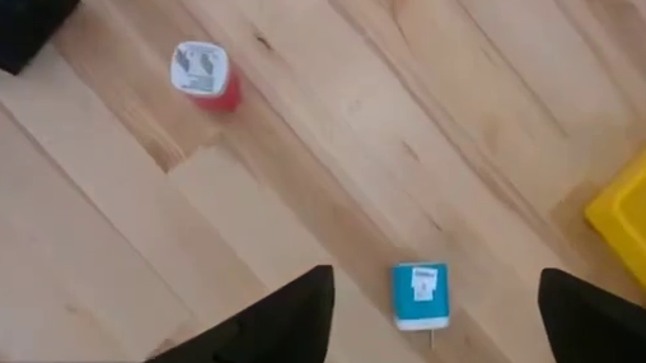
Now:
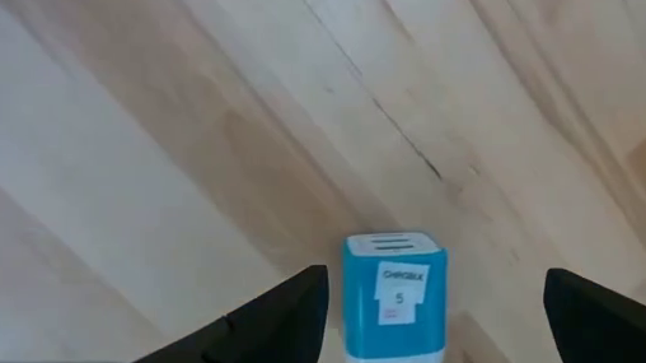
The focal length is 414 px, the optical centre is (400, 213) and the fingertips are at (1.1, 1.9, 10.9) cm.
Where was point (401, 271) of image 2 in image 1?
[423, 272]
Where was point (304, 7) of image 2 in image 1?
[366, 149]
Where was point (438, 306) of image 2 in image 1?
[443, 292]
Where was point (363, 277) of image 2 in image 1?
[404, 275]
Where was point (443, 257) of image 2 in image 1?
[444, 267]
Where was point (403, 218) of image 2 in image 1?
[422, 254]
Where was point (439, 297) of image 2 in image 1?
[444, 288]
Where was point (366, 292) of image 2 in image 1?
[406, 283]
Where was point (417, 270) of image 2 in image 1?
[431, 271]
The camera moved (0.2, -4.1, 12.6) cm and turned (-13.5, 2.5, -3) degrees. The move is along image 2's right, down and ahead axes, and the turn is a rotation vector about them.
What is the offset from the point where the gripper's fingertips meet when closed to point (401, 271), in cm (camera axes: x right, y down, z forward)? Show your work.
Same point in image 1: (423, 272)
Lens distortion: small
Without the rotation = (423, 272) rotated by (13.5, -2.5, 3) degrees = (404, 175)
Parallax in y = 175 − 271 = -96 px
Pixels from centre = 175 − 213 = -38 px
Depth = (focal length × move down − pixels from centre × move ahead) / parallax = (414 × (-4.1) − (-38) × 12.6) / (-96) = (-1697.4 − (-478.8)) / (-96) = -1218.6 / (-96) = 12.7 cm
Right of the camera = (x − centre x) × depth / focal length = (401 − 400) × 12.7 / 414 = 0.0 cm
Down from the camera = (y − centre y) × depth / focal length = (271 − 213) × 12.7 / 414 = 1.8 cm
From the fingertips = (right, down, depth) − fingertips = (0.0, 1.8, 12.7) − (1.1, 1.9, 10.9) = (-1.1, -0.1, 1.8) cm
Between the fingers? no
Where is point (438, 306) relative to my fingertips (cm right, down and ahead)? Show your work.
Same point in image 1: (443, 292)
Lens distortion: small
Without the rotation = (443, 292) rotated by (13.5, -2.5, 3) degrees = (423, 195)
Parallax in y = 195 − 306 = -111 px
Pixels from centre = 195 − 213 = -18 px
Depth = (focal length × move down − pixels from centre × move ahead) / parallax = (414 × (-4.1) − (-18) × 12.6) / (-111) = (-1697.4 − (-226.8)) / (-111) = -1470.6 / (-111) = 13.2 cm
Right of the camera = (x − centre x) × depth / focal length = (438 − 400) × 13.2 / 414 = 1.2 cm
Down from the camera = (y − centre y) × depth / focal length = (306 − 213) × 13.2 / 414 = 3.0 cm
From the fingertips = (right, down, depth) − fingertips = (1.2, 3.0, 13.2) − (1.1, 1.9, 10.9) = (0.1, 1.1, 2.3) cm
Between the fingers? no
